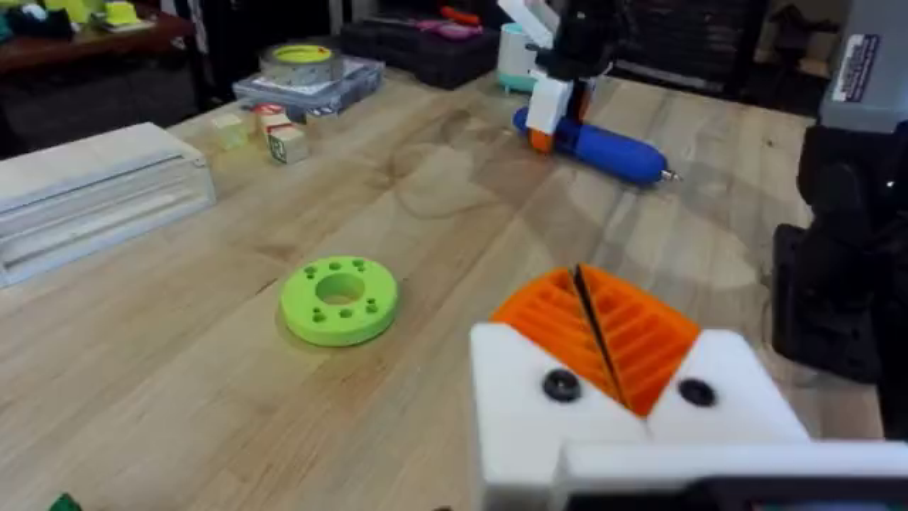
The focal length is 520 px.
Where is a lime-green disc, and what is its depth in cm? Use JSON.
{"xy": [338, 295], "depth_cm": 41.6}
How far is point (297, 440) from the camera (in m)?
0.315
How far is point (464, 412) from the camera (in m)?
0.339
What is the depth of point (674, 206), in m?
0.567
